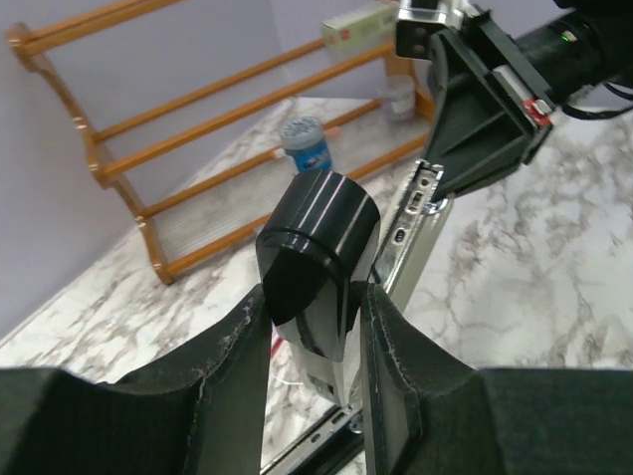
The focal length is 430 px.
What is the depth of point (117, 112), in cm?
64.2
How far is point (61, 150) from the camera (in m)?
0.589
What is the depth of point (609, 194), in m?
0.508
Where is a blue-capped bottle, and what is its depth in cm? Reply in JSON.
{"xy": [302, 133], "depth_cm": 60.8}
